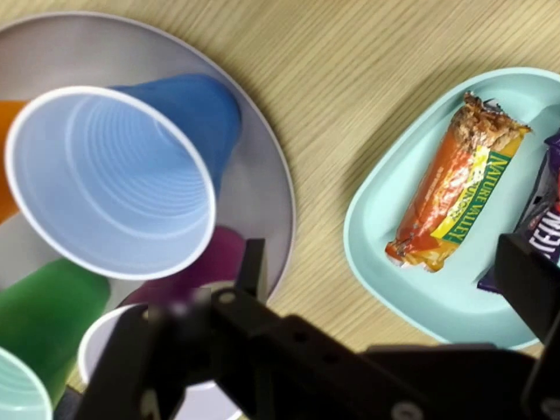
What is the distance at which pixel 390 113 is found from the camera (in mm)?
287

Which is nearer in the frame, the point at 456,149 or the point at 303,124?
the point at 456,149

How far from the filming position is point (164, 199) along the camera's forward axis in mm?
241

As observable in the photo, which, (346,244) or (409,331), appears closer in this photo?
(346,244)

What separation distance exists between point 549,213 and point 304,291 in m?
0.18

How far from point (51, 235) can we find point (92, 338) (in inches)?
2.48

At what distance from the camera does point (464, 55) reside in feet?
0.88

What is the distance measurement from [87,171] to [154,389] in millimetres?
158

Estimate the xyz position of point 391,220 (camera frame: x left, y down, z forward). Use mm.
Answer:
(-83, 8, 314)

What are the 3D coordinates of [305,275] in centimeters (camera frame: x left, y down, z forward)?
(-2.1, 5.2, 33.6)

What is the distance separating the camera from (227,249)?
0.984ft

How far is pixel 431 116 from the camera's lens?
0.27m

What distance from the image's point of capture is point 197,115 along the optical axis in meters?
0.20

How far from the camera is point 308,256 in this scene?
13.01 inches

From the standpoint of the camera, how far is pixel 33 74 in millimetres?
297

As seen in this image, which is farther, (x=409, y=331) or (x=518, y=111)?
(x=409, y=331)

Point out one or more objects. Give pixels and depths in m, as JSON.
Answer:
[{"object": "grey plate", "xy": [268, 169], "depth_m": 0.304}, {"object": "teal tray", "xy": [426, 321], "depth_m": 0.332}, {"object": "orange-green wrapped bar", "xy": [458, 186], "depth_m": 0.271}]

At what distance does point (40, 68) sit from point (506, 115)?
12.03 inches
